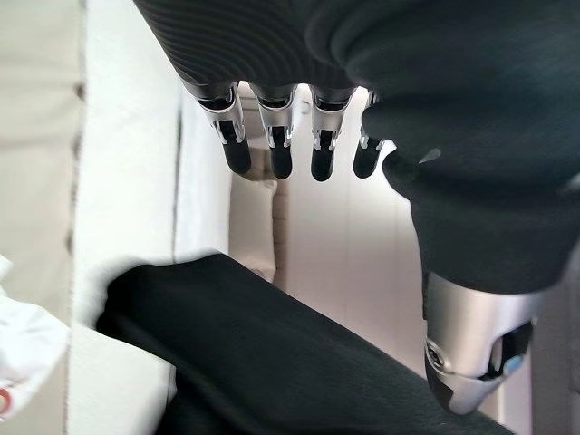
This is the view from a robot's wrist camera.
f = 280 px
How far from the camera would you say the spot at (99,149) is?
Answer:
53.9 cm
Does the camera see the spot at (434,357) from a shorter distance than the spot at (33,179)? Yes or no?
Answer:
Yes
Not the pixel distance, the real one: how far is the spot at (146,313) from the spot at (19,189)?
Answer:
43.0 cm
Judging from the image, how far is the spot at (199,68) from the spot at (33,179)?
Answer:
47.8 cm
